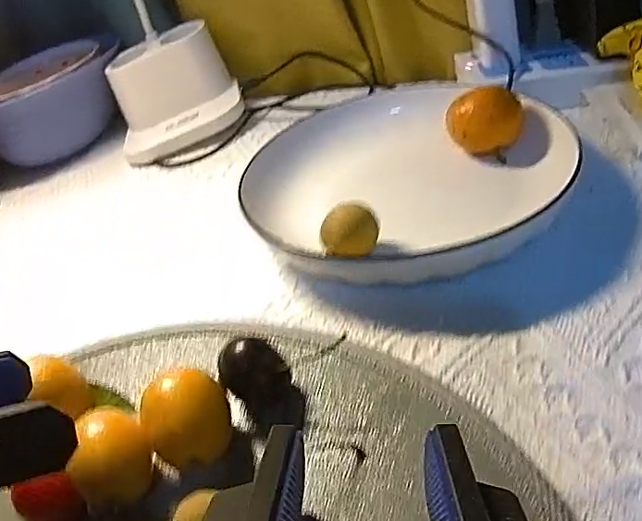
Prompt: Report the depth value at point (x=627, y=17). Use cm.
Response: 32.0 centimetres

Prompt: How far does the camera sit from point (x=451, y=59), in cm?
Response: 41.6 centimetres

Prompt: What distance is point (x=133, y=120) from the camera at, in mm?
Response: 451 millimetres

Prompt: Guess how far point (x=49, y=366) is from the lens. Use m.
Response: 0.202 metres

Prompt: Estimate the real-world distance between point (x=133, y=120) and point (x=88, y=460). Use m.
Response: 0.342 metres

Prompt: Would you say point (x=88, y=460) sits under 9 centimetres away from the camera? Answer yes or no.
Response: no

